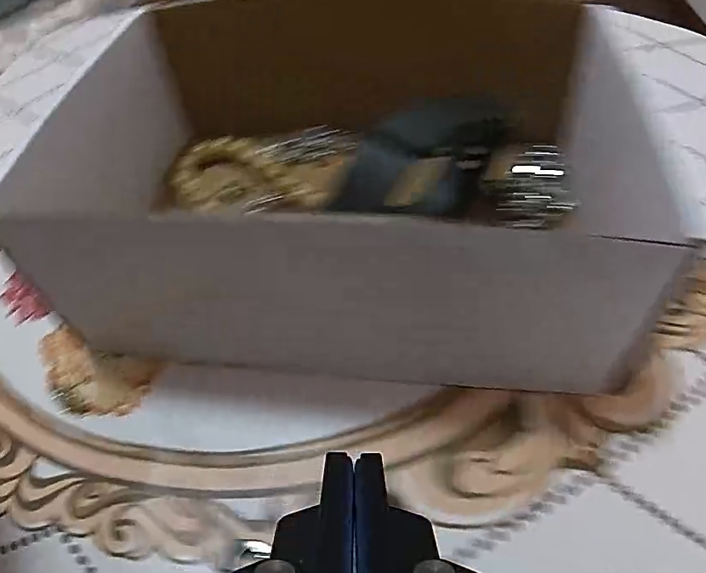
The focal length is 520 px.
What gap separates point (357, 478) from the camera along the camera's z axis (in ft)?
0.34

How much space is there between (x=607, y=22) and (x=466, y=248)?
0.11 m

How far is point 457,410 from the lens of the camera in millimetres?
147

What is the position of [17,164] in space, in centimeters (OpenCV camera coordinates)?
(-9.5, -3.7, 12.4)

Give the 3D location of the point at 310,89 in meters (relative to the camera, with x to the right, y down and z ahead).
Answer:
(-0.017, -0.081, 0.205)

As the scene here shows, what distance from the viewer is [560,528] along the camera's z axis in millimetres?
123

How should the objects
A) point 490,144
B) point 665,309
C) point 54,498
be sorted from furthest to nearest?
point 490,144, point 54,498, point 665,309

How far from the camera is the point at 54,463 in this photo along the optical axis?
5.67 inches

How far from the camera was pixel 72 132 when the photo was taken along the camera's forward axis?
5.83 inches

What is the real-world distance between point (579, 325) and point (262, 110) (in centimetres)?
16.0

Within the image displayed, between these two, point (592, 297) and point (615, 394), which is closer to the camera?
point (592, 297)

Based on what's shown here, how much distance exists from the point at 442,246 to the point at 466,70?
0.390ft

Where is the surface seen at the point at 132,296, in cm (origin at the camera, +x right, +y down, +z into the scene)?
(-5.9, 0.2, 13.3)

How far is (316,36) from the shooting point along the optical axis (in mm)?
185

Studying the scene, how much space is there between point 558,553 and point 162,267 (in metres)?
0.12

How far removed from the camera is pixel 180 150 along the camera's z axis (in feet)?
0.73

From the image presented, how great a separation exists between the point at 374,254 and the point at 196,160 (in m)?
0.14

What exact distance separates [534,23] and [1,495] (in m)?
0.25

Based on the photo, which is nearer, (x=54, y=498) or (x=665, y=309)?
(x=665, y=309)

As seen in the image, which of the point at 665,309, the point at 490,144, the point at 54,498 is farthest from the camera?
the point at 490,144

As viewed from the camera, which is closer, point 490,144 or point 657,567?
point 657,567

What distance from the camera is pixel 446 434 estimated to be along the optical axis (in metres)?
0.14

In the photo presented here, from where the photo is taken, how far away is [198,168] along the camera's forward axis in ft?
0.70
